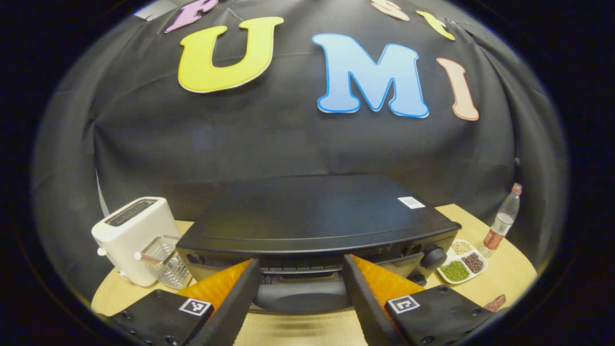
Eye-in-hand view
Which is nearer to us in this shot, the spot at (270, 71) or the black electric oven at (314, 217)?
a. the spot at (270, 71)
b. the black electric oven at (314, 217)
b.
What's the camera depth reading for the spot at (173, 253)?
a. 58 cm
b. 24 cm
c. 91 cm
d. 37 cm
b.
In terms of distance to the camera, which is greater: the spot at (336, 66) or the spot at (426, 194)?
a. the spot at (426, 194)
b. the spot at (336, 66)
a.
